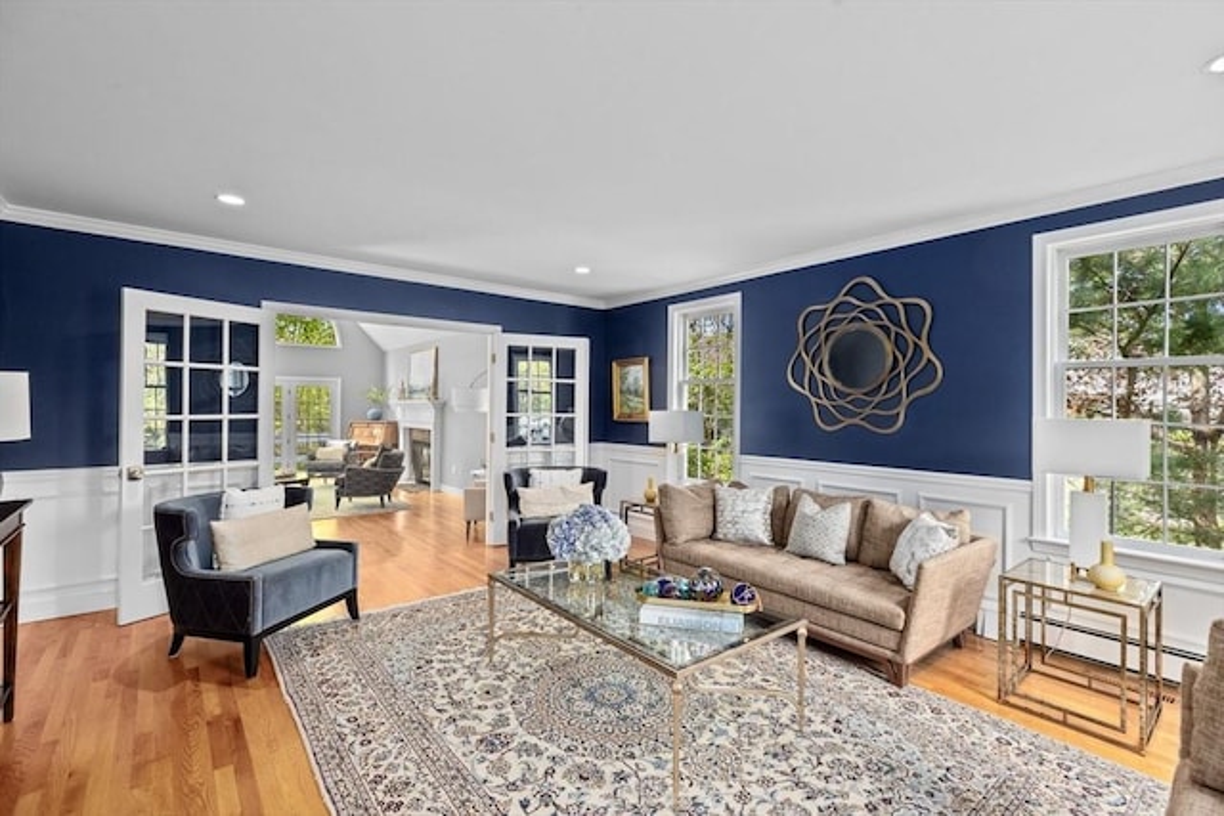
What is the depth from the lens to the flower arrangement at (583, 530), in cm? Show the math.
Edge pixels: (546, 534), (630, 534)
Actual size parallel to the image plane ≈ 40.0 cm
Size in the image = 630 − 546 = 84 px
Focal length ≈ 590 px
Depth = focal length × actual size / size in the image = 590 × 40.0 / 84 = 281.0 cm
